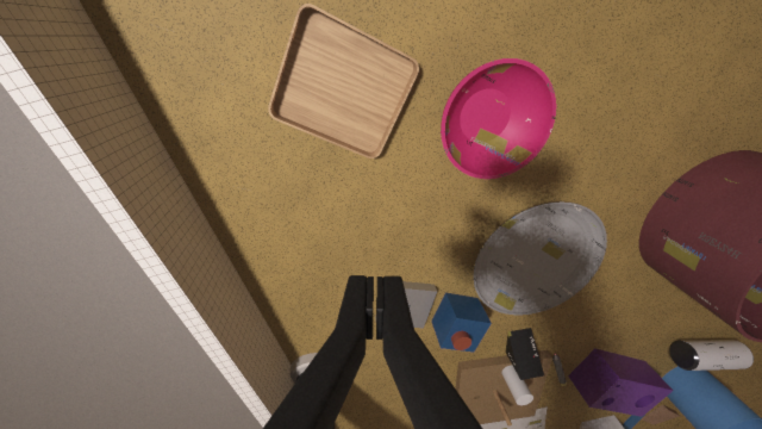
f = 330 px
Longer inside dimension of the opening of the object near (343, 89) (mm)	123 mm
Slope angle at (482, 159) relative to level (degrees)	47 deg
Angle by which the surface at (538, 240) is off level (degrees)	0 deg
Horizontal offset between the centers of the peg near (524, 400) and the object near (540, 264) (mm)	240 mm
